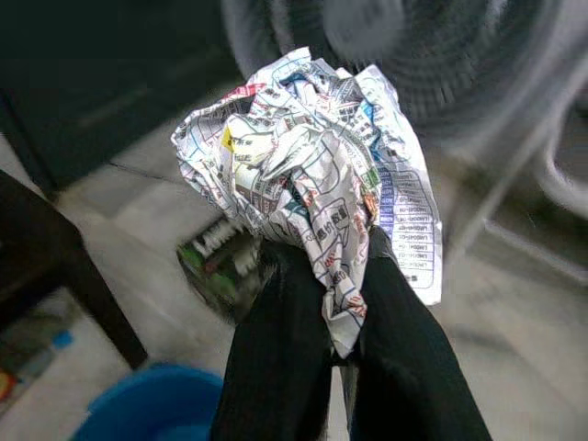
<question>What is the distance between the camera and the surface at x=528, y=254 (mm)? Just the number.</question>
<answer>1006</answer>
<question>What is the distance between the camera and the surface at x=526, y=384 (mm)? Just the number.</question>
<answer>809</answer>
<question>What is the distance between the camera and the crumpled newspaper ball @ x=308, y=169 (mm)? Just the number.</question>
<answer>73</answer>
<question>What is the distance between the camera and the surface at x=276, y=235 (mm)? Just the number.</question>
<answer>75</answer>
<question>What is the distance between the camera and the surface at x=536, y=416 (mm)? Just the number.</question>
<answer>783</answer>
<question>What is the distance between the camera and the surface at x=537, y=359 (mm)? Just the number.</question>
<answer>837</answer>
